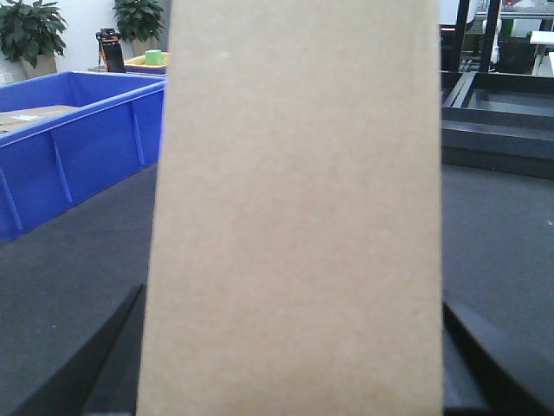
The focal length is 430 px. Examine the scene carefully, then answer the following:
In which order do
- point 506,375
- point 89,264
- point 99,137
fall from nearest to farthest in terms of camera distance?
point 506,375 → point 89,264 → point 99,137

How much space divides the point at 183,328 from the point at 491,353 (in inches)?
2.12

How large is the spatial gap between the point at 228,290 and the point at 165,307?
0.038 feet

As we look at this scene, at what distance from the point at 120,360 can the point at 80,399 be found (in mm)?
12

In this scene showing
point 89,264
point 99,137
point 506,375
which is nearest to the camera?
point 506,375

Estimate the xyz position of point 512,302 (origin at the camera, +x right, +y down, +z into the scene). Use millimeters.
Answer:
(300, 137, 549)

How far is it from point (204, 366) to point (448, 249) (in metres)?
0.612

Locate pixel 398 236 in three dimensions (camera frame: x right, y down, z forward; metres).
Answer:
(0.021, 0.007, 0.074)

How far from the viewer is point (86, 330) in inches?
20.09

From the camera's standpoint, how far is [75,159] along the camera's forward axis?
735 millimetres

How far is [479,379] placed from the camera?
0.078m

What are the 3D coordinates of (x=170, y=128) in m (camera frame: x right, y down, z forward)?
(-0.019, -0.012, 0.078)

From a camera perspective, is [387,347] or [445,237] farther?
[445,237]

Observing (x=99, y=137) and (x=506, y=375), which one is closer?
(x=506, y=375)

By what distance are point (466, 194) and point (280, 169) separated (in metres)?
0.797

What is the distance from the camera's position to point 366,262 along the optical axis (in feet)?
0.241

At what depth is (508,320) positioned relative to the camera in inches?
20.74

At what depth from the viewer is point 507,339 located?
81 mm

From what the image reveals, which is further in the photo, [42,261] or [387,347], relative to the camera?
[42,261]

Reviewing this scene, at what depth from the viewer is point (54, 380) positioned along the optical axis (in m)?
0.073

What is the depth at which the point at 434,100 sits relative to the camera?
0.075m

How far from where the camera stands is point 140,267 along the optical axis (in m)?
0.601
